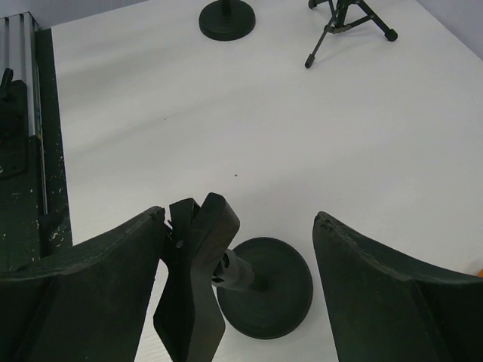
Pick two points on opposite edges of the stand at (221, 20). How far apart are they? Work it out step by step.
Real span ≈ 10.6 cm
Endpoints: (199, 20), (255, 20)
Span in the image = 255 - 199 = 56 px
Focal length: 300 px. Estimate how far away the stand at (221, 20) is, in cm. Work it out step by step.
Depth = focal length × real span / span in the image = 300 × 10.6 / 56 = 56.8 cm
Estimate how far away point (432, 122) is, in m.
0.442
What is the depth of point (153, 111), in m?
0.479
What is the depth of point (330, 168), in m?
0.414
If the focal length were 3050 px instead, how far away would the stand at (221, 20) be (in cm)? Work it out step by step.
Depth = focal length × real span / span in the image = 3050 × 10.6 / 56 = 577.3 cm
